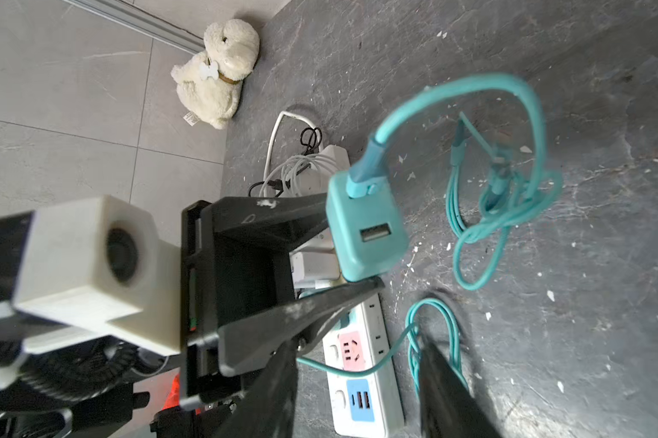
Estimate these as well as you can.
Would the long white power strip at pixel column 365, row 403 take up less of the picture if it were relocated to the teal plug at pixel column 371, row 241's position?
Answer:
no
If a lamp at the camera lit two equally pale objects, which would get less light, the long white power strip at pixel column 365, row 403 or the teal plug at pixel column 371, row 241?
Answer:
the long white power strip
